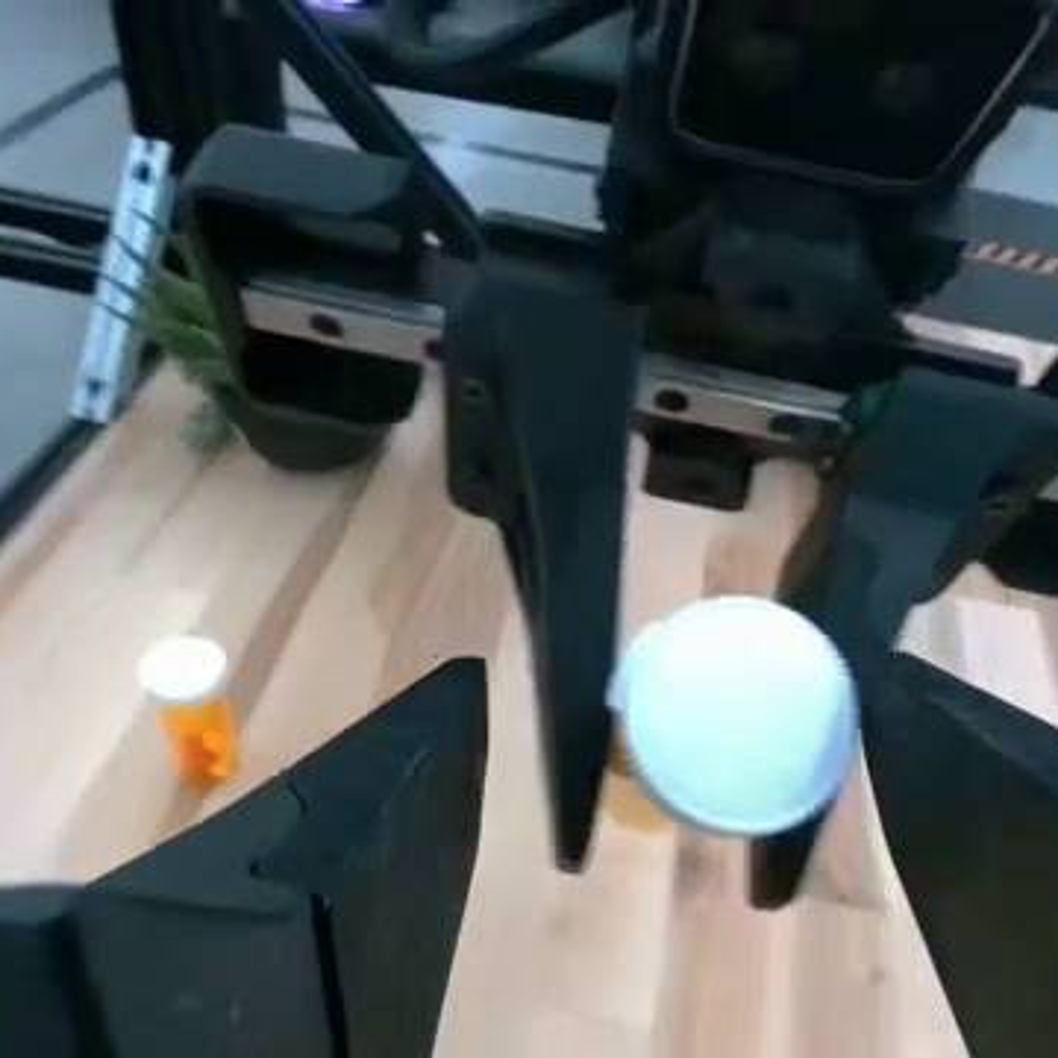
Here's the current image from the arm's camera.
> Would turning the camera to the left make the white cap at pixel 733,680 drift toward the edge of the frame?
Yes.
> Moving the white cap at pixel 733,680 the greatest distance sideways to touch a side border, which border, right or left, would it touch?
Left.
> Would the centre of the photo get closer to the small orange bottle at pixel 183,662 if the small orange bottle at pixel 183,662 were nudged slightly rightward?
Yes.
